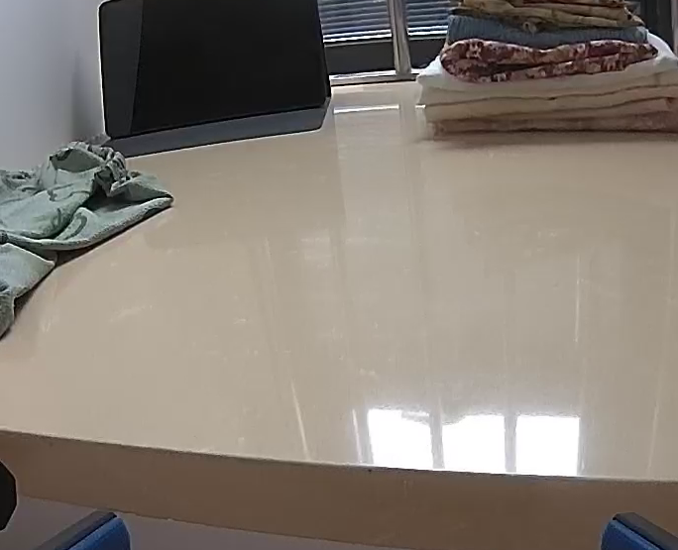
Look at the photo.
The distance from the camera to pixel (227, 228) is 21.8 in.
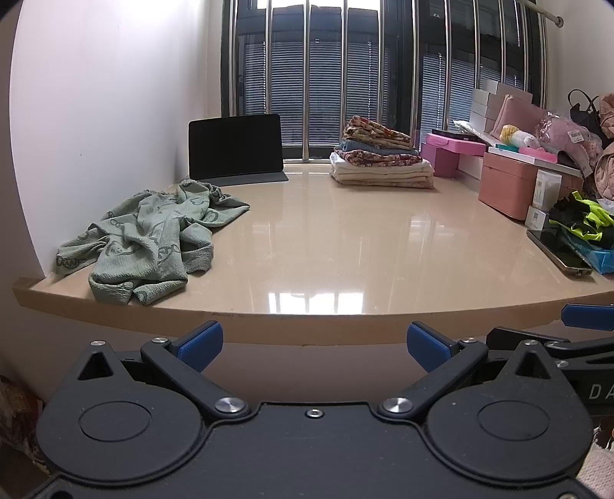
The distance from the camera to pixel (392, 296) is 12.1 in.
